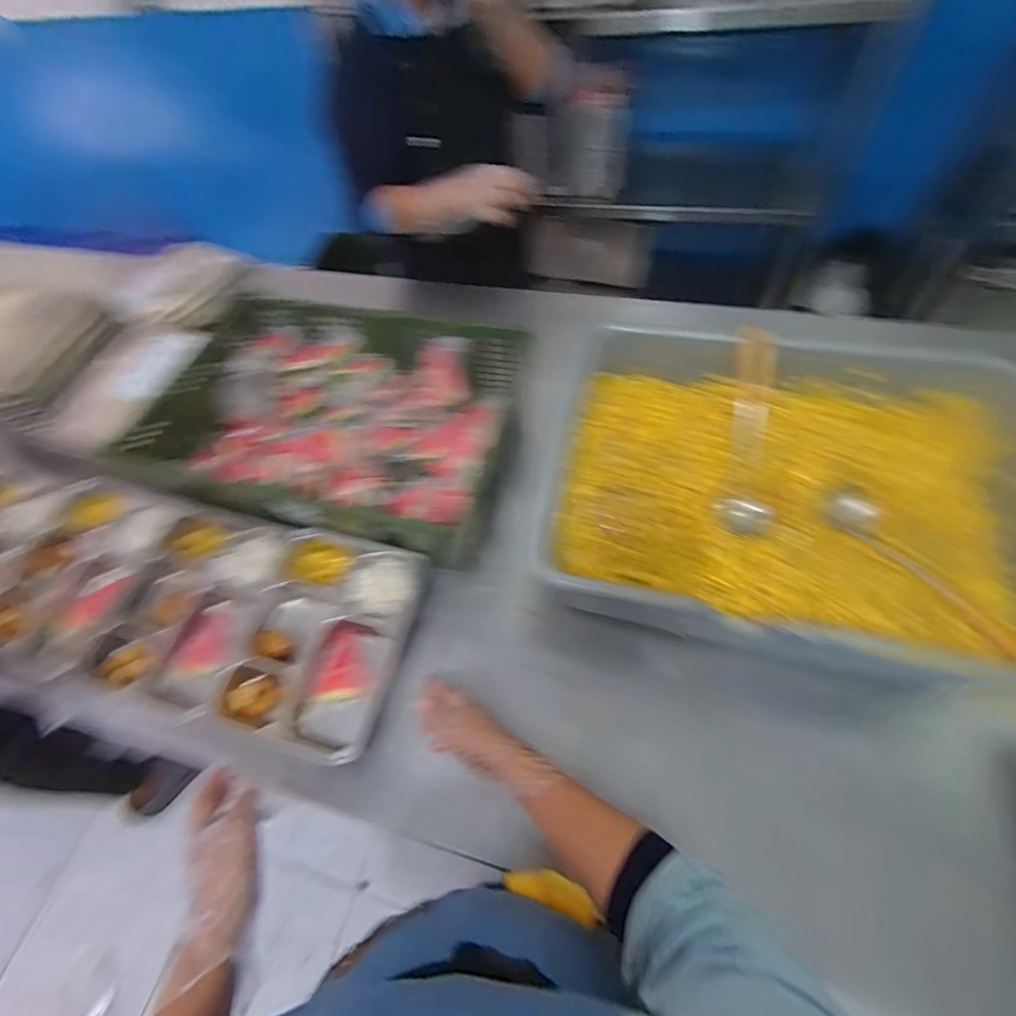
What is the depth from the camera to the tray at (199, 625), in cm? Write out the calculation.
Opposite edges: (273, 527), (161, 700)
Actual size across the view ≈ 30.2 cm
Size in the image = √((273 − 161)² + (700 − 527)²) = 206 px
Focal length ≈ 480 px
Depth = focal length × actual size / size in the image = 480 × 30.2 / 206 = 70.4 cm
